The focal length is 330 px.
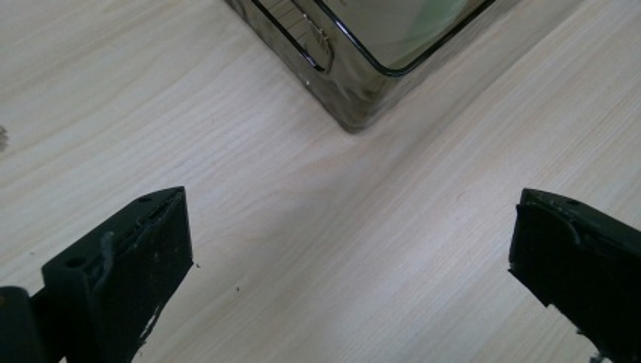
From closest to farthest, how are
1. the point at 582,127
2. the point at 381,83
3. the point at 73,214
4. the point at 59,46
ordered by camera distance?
the point at 381,83
the point at 73,214
the point at 59,46
the point at 582,127

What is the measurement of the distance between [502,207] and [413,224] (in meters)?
0.063

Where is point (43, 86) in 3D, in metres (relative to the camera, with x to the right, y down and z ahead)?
(-0.172, -0.059, 0.201)

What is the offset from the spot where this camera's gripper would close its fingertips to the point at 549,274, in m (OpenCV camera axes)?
(0.045, 0.015, -0.036)

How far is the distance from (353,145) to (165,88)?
4.95 inches

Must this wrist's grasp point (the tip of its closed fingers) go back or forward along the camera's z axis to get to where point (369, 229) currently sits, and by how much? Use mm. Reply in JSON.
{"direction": "forward", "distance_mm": 86}

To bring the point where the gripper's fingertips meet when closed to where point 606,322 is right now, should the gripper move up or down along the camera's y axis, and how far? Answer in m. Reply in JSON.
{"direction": "down", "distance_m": 0.021}

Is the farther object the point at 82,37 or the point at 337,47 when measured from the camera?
the point at 82,37

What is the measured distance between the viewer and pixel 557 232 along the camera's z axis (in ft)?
0.244

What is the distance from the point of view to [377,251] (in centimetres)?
19.7

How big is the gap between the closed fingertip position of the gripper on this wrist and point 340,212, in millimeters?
88

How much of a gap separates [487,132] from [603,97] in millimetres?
104

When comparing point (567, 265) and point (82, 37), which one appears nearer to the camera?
point (567, 265)

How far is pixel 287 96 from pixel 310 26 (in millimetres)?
59

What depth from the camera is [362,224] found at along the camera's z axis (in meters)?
0.200

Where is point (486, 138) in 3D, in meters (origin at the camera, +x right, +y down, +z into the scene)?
(0.114, -0.030, 0.225)

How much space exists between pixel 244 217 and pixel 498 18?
0.777 ft

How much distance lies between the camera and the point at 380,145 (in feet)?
0.704

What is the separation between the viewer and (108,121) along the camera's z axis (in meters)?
0.199

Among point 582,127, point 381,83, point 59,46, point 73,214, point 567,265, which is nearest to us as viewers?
point 567,265

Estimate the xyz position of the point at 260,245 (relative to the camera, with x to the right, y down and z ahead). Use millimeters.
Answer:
(-35, 37, 190)

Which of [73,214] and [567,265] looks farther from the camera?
[73,214]

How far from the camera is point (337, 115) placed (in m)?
0.208

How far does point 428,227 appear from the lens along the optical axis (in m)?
0.205

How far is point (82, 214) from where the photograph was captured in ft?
0.602

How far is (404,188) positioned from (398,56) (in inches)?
3.77

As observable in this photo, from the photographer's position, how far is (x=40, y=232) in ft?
0.587
